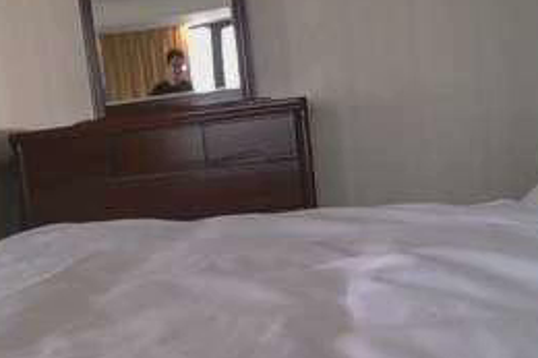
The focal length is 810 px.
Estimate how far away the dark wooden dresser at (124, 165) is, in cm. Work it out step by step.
True size ≈ 113.3 cm
Edges: (21, 173), (310, 152)
Size in the image = √((310 - 21)² + (173 - 152)²) = 290 px
Distance from the camera = focal length × true size / size in the image = 810 × 113.3 / 290 = 316.5 cm
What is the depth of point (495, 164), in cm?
340.4
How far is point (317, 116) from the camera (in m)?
3.459
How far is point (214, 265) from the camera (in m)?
1.012
